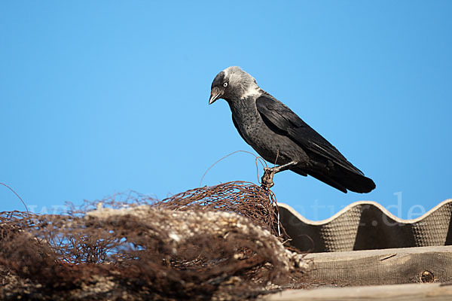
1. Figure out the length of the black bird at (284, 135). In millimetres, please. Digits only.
295
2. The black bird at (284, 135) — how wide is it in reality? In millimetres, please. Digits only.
105
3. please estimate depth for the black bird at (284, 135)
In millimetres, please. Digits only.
1117
